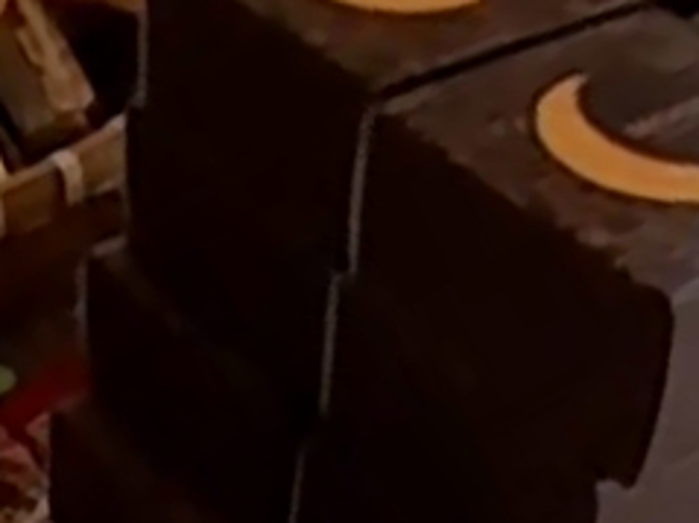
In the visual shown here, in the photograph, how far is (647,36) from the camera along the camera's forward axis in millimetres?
437

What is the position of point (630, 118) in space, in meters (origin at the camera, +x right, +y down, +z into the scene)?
(0.057, -0.029, 0.407)

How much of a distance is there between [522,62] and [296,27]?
5.0 centimetres

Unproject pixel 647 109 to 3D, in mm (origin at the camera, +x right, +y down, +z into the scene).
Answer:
(61, -31, 411)

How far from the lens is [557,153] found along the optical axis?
395 mm

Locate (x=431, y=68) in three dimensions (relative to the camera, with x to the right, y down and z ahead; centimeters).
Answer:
(1.7, -4.1, 42.0)

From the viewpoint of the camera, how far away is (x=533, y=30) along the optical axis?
0.438 meters

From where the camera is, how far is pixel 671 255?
0.371 m

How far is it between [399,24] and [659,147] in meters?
0.068

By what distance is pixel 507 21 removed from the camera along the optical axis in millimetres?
441

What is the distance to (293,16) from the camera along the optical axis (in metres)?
0.438

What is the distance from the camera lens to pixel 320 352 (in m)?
0.457

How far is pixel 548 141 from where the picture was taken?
1.302 feet

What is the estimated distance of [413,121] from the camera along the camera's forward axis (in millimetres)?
399

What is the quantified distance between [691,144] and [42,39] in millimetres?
323

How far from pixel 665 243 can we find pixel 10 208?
28.7cm
